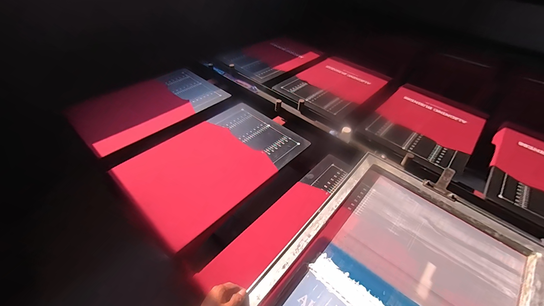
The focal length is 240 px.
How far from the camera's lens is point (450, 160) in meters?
0.878

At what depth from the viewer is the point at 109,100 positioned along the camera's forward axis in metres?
1.144

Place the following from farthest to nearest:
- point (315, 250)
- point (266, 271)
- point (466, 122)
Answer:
point (466, 122)
point (315, 250)
point (266, 271)

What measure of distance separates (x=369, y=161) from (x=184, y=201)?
576 millimetres

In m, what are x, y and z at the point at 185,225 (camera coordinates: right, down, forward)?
(-0.243, 0.204, 0.671)

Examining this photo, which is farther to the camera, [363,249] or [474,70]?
[474,70]

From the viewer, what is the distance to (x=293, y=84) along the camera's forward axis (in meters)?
1.214

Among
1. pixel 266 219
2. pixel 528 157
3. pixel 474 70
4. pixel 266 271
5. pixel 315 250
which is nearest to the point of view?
pixel 266 271

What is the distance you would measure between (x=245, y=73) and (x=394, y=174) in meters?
0.915

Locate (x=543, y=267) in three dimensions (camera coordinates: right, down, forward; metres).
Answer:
(0.589, 0.248, 0.518)

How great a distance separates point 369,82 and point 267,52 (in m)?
0.645

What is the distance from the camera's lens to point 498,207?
2.448ft

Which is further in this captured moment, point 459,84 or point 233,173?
point 459,84

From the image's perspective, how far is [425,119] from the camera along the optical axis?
1.074 m

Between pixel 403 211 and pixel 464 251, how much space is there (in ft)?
0.499

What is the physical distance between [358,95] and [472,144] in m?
0.509

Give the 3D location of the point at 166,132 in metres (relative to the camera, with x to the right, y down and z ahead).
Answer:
(-0.402, -0.077, 0.912)

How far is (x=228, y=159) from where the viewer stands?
0.838m

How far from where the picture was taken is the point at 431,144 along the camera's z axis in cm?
93.7

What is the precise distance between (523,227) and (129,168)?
48.05 inches

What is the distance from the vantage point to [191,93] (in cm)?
114.6

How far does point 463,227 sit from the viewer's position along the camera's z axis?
0.593 m

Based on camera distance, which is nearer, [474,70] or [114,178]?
[114,178]
